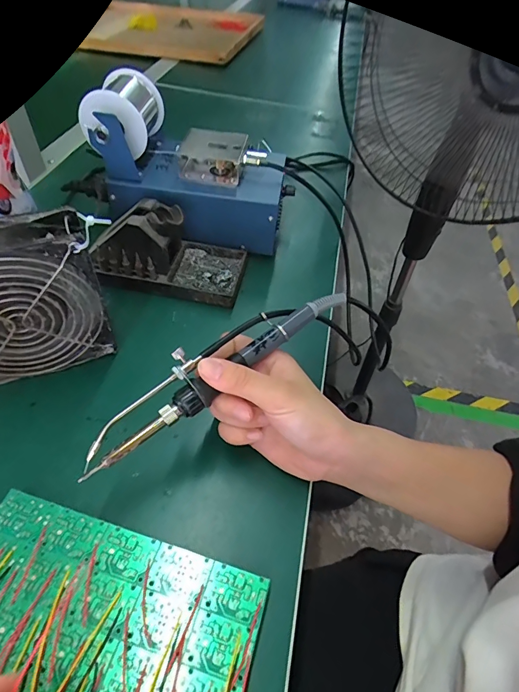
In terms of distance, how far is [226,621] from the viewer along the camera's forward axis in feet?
0.735

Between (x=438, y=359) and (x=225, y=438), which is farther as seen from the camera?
(x=438, y=359)

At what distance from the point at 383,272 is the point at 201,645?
1691 millimetres

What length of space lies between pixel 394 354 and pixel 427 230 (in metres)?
0.637

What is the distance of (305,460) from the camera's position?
0.273 meters

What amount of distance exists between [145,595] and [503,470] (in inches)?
11.06

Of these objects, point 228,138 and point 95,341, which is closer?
point 95,341

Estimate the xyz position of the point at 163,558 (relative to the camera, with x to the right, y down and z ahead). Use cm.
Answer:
(-5.8, 12.9, 24.2)

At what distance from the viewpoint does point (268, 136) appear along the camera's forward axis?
73.0cm

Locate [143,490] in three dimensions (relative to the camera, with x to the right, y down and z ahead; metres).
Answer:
(-0.081, 0.101, 0.281)

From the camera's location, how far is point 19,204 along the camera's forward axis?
350 mm

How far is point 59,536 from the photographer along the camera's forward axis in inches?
9.63

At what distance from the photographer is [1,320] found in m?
0.281

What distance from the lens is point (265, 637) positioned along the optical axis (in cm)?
24.2

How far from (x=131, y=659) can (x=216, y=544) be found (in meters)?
0.075

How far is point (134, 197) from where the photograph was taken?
0.420 m

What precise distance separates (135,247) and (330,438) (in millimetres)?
252

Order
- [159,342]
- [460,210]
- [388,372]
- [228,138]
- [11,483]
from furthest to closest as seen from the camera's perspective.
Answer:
[388,372], [460,210], [228,138], [159,342], [11,483]

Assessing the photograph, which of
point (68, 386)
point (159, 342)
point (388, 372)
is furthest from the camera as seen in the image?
point (388, 372)

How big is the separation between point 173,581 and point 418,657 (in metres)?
0.235

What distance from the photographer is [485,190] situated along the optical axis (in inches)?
23.88

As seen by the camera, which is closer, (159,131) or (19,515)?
(19,515)

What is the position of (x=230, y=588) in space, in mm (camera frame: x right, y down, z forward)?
(-17, 142, 234)
